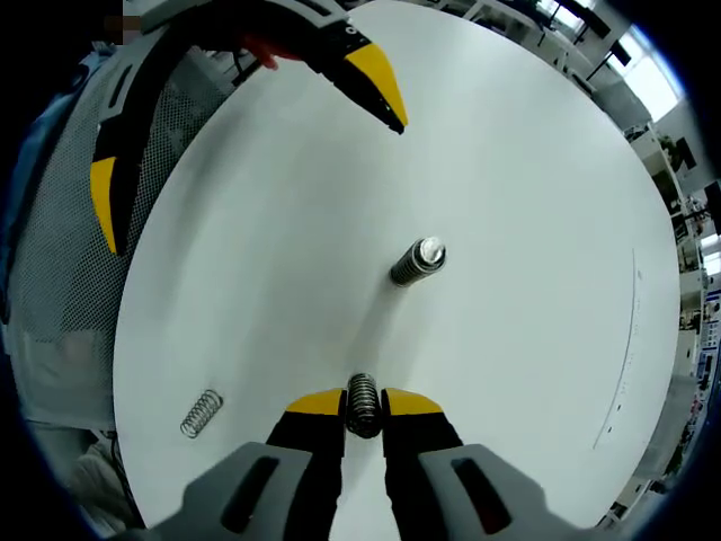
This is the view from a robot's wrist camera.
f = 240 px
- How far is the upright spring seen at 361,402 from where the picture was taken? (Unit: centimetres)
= 9.7
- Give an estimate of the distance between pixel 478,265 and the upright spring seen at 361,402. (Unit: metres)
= 0.120
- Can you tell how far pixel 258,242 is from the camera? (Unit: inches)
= 5.9
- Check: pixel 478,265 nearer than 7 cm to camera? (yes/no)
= no
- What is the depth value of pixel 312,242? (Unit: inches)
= 5.9
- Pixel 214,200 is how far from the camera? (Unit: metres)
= 0.152
